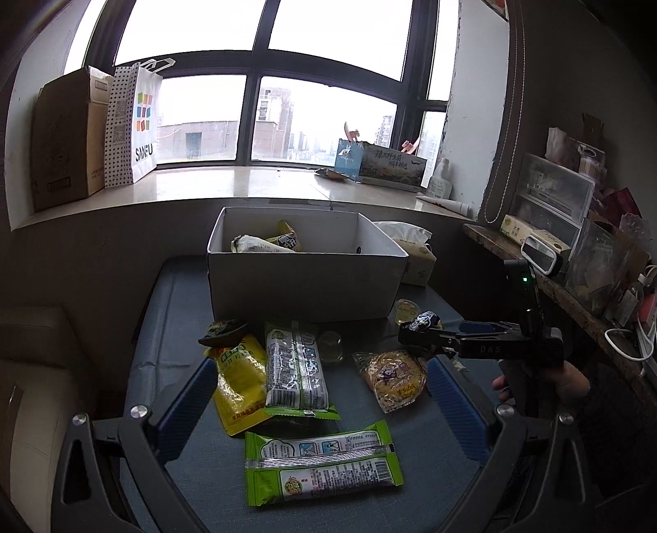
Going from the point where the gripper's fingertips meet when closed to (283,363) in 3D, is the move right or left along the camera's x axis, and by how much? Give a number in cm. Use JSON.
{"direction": "left", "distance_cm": 4.4}

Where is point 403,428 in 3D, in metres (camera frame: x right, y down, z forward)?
(0.094, 0.169, 0.252)

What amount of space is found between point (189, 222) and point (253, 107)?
0.663 meters

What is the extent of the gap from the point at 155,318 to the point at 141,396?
146mm

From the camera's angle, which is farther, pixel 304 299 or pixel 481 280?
pixel 481 280

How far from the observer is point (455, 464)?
0.679 feet

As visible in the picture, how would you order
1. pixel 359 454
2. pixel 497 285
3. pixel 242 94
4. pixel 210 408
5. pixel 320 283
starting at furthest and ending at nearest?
pixel 497 285 > pixel 242 94 > pixel 320 283 > pixel 210 408 > pixel 359 454

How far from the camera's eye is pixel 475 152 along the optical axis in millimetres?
689

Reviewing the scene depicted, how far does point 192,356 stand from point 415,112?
1.291 metres

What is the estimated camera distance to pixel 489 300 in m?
1.019

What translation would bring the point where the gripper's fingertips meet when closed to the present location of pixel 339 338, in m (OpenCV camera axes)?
(0.021, 0.038, 0.200)

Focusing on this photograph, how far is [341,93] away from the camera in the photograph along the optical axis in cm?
88.4

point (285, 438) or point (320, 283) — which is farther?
point (320, 283)

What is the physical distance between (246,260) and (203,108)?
35.59 inches

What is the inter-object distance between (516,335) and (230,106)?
44.33 inches

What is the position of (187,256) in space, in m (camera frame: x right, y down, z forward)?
(-0.304, -0.061, 0.500)

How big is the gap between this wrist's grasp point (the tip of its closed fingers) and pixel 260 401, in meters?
0.154

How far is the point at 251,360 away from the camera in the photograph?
27.1cm

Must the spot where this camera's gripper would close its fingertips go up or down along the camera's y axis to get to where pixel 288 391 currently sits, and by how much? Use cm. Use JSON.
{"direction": "down", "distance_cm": 7.3}

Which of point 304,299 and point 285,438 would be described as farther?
point 304,299

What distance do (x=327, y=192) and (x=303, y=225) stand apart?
178mm

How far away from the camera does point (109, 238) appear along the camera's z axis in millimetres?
403

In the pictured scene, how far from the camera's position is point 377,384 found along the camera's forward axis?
0.943ft

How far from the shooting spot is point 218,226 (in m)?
0.386

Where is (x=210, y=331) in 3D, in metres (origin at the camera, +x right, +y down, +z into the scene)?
(-0.147, 0.062, 0.301)

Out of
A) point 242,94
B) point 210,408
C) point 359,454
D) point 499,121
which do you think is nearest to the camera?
point 359,454

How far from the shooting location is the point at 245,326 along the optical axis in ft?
1.042
